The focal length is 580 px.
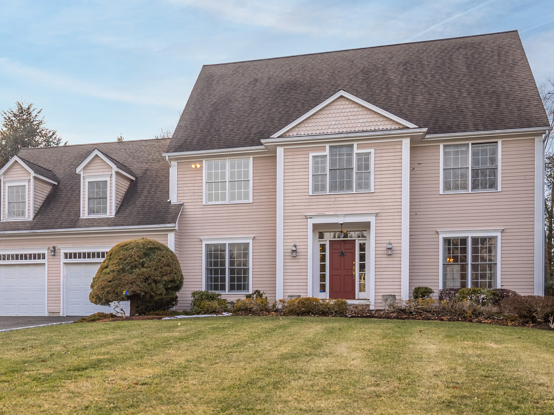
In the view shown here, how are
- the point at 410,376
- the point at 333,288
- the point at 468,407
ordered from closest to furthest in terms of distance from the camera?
the point at 468,407, the point at 410,376, the point at 333,288

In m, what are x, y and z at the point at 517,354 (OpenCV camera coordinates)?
(3.69, 2.32, 9.60)

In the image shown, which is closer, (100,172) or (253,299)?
(253,299)

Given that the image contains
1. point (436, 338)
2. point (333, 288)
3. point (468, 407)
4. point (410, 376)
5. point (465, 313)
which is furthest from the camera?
point (333, 288)

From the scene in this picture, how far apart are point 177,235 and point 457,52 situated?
39.4 feet

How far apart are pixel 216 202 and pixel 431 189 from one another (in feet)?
22.9

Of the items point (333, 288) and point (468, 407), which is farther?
point (333, 288)

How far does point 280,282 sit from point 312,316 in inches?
119

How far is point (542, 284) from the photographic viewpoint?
1806 cm

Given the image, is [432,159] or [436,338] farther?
[432,159]

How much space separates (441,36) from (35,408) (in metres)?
21.1

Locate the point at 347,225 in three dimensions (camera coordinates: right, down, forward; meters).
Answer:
(2.13, 0.61, 19.08)

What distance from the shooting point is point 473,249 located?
18.7 m

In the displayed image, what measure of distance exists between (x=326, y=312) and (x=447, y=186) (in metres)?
5.85

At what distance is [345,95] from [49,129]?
24.9 metres

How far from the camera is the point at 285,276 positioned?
18921 mm

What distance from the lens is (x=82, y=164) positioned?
21.1 metres

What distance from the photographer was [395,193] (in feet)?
60.9

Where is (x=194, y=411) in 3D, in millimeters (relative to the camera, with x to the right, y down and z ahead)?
(-837, 2052, 5657)

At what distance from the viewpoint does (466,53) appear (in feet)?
72.3

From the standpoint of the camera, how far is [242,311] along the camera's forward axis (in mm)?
17188

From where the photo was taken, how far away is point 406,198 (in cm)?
1840

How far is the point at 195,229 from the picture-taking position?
20.2 meters
